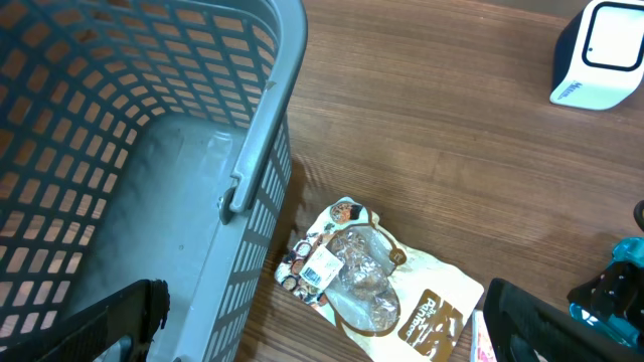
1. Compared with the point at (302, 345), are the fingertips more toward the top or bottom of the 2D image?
top
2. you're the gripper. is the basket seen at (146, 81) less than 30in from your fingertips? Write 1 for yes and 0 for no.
1
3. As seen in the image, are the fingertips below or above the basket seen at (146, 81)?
below
